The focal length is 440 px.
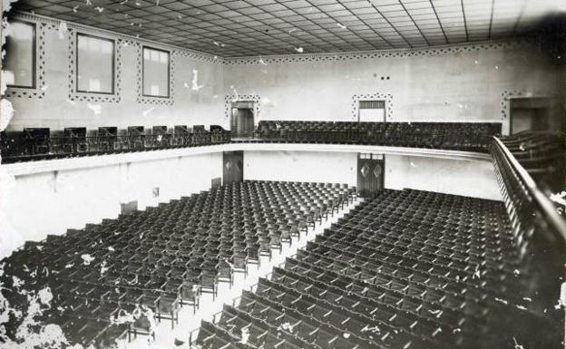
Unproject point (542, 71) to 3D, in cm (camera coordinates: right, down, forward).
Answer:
(1072, -427, 1800)

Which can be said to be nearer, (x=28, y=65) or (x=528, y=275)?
(x=528, y=275)

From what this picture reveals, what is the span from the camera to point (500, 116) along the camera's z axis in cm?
1922

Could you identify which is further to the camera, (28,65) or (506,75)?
(506,75)

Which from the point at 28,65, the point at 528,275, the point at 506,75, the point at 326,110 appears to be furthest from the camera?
the point at 326,110

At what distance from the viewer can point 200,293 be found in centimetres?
990

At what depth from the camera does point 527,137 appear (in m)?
11.8

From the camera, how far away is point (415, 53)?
20938 millimetres

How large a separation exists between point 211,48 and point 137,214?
947cm

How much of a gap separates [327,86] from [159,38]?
29.3 ft

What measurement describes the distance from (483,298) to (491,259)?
2473mm

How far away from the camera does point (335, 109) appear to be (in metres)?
23.1

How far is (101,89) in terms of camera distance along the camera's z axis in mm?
17219

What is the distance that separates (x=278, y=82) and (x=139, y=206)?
1040cm

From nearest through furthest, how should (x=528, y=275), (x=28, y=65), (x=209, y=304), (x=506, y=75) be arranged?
1. (x=528, y=275)
2. (x=209, y=304)
3. (x=28, y=65)
4. (x=506, y=75)

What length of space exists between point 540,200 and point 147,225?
13.6 m

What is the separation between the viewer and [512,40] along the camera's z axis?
1830 centimetres

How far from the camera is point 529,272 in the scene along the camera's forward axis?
278 cm

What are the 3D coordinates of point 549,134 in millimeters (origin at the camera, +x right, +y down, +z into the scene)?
(7240, -1085, 11867)

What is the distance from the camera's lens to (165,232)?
1381cm

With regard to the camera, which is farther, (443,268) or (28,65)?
(28,65)

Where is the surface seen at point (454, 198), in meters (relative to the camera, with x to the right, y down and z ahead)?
(7.47, 1.06, 18.95)

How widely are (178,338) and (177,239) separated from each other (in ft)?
17.1
